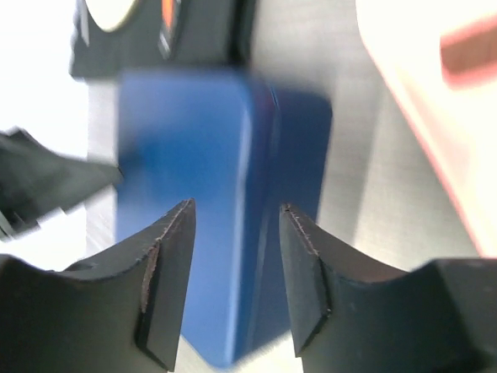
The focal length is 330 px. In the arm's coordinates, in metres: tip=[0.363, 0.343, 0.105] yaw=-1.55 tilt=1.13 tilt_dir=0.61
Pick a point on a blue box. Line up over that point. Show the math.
Blue box: pixel (235, 141)
Going straight down, the gripper lands at: (341, 197)
Error right in the picture ≈ -0.017 m
Error up in the picture ≈ 0.032 m
Picture right, in the arm's axes = (cos(yaw), sin(yaw)) = (cos(-1.55), sin(-1.55)) = (0.021, -1.000)
Picture up, in the arm's axes = (-sin(yaw), cos(yaw)) = (1.000, 0.021)
Move = error right · picture right + error up · picture up = -0.017 · (0.021, -1.000) + 0.032 · (1.000, 0.021) = (0.032, 0.018) m
Target = tip + move = (0.363, 0.343) + (0.032, 0.018) = (0.395, 0.361) m
Distance to move = √(0.032² + 0.018²) = 0.037 m
Lined up to begin with (within 0.02 m)? 0.037 ≥ 0.02, so no
